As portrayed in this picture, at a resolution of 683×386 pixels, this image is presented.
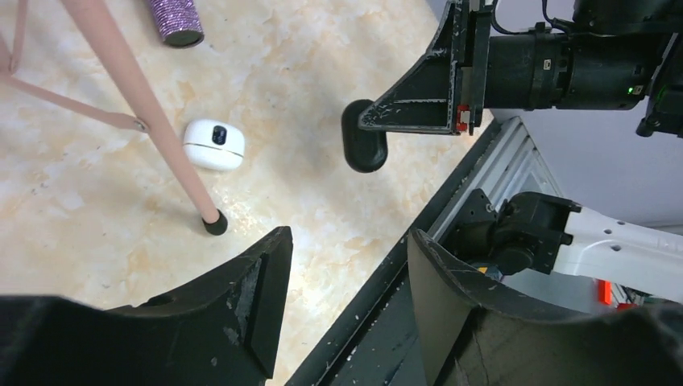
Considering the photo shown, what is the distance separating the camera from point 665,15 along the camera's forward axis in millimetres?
211

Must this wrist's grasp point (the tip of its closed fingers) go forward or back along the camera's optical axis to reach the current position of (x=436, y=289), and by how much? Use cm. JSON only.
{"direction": "back", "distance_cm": 5.4}

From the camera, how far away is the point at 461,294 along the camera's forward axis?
8.3 centimetres

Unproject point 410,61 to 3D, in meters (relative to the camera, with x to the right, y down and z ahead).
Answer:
(0.094, -0.197, 0.519)

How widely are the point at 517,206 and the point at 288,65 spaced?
312mm

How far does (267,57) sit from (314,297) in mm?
267

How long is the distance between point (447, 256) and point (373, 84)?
1.282ft

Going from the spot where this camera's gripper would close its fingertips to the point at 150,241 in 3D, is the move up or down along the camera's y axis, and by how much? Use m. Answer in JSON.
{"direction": "down", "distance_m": 0.022}

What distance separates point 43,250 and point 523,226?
0.44m

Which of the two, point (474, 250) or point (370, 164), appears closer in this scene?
point (370, 164)

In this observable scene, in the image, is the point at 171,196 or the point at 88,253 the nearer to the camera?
the point at 88,253

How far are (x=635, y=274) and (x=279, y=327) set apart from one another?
14.76 inches

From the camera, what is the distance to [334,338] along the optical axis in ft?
1.24

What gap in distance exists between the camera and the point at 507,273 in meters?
0.41

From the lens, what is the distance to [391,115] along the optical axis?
0.957 ft

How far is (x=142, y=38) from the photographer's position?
31.6 cm

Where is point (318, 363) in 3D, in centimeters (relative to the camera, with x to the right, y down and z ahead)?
(-3.0, 17.8, 36.2)

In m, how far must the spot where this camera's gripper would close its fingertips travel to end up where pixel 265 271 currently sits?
0.05

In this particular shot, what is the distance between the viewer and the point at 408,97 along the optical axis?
28.6 cm

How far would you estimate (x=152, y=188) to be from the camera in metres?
0.30

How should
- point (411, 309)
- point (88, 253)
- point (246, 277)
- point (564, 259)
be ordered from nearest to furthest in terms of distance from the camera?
point (246, 277) → point (88, 253) → point (564, 259) → point (411, 309)

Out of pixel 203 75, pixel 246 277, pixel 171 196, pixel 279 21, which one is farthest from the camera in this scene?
pixel 279 21

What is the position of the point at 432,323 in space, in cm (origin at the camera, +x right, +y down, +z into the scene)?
(2.4, 3.7, 9.8)

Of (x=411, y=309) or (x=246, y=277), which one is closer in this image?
(x=246, y=277)

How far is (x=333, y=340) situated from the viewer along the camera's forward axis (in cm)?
37.6

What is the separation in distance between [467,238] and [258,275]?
41.5 cm

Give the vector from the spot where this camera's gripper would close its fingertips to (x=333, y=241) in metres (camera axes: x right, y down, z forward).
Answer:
(-0.016, 0.035, 0.243)
